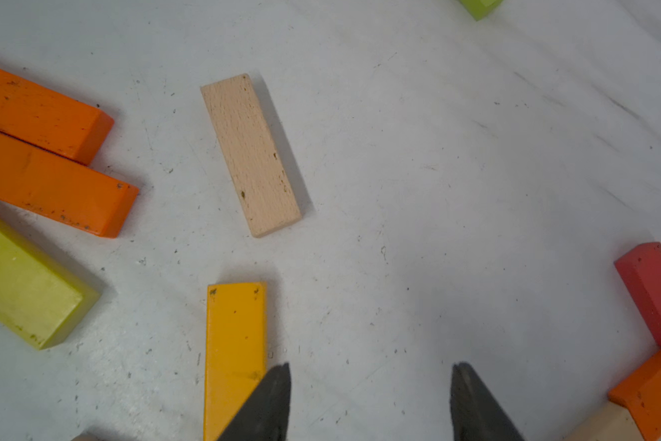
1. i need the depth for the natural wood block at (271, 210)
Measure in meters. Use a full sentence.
The natural wood block at (271, 210) is at a depth of 0.190 meters.
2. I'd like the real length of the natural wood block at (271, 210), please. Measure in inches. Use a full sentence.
Tip to tip, the natural wood block at (271, 210) measures about 3.5 inches.
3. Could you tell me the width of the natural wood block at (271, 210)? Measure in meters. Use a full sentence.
From the image, the width of the natural wood block at (271, 210) is estimated at 0.028 meters.
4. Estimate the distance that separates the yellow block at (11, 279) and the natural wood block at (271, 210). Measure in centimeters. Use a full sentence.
The yellow block at (11, 279) and the natural wood block at (271, 210) sit about 12.5 centimeters from each other.
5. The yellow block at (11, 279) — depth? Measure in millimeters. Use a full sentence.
The yellow block at (11, 279) has a depth from the camera of 163 millimeters.
